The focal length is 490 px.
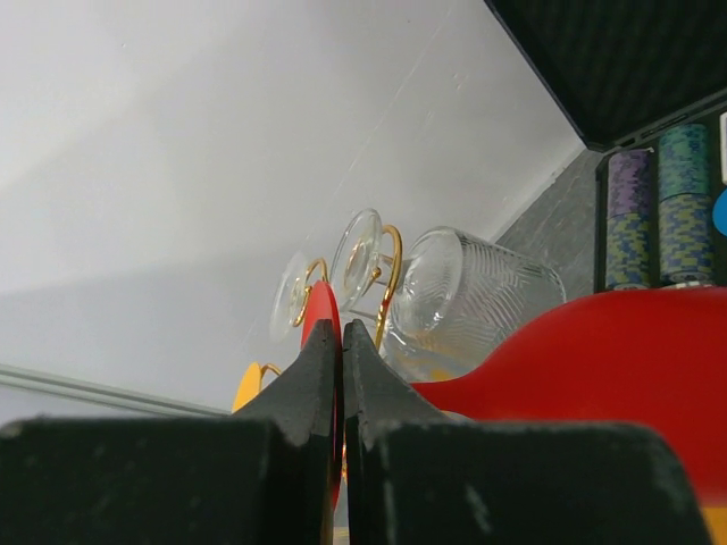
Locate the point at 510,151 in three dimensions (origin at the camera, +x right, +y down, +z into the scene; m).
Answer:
(0.194, -0.160, 0.655)

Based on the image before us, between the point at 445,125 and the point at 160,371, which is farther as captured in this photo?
the point at 160,371

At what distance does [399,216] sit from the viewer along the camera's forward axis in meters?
0.718

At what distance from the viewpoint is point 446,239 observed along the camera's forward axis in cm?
26.3

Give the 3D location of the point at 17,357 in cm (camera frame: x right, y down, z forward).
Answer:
(-63.6, 15.5, 87.3)

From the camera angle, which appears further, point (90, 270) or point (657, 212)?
point (90, 270)

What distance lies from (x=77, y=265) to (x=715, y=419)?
797mm

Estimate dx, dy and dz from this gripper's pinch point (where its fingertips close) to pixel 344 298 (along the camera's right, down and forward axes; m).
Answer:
(-0.003, -0.004, 0.105)

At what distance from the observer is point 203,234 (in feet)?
2.343

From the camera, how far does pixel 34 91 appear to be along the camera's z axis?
21.58 inches

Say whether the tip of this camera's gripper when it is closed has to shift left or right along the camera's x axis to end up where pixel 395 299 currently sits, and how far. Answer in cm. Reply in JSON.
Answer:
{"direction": "right", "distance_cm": 2.4}

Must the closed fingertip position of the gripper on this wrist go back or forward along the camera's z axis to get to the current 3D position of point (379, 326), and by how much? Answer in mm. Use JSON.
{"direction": "forward", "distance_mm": 111}

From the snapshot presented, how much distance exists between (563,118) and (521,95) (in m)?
0.067

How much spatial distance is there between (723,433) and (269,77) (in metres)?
0.538

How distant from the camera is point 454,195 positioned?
2.292ft

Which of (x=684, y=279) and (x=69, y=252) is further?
(x=69, y=252)

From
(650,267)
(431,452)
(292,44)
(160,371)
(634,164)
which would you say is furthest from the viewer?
(160,371)

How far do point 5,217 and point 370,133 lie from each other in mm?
521

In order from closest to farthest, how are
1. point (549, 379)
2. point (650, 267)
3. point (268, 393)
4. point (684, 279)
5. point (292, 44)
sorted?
point (268, 393) < point (549, 379) < point (684, 279) < point (650, 267) < point (292, 44)

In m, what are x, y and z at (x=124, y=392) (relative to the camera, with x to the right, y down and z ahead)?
(-0.481, 0.241, 0.965)

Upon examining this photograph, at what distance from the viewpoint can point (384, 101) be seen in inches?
23.38

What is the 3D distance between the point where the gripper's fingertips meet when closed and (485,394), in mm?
54

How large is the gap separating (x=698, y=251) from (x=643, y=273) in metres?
0.049

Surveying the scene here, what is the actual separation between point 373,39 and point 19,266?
2.024 ft

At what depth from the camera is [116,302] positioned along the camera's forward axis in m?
0.796

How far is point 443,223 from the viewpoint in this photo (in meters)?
0.731

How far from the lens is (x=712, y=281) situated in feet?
1.254
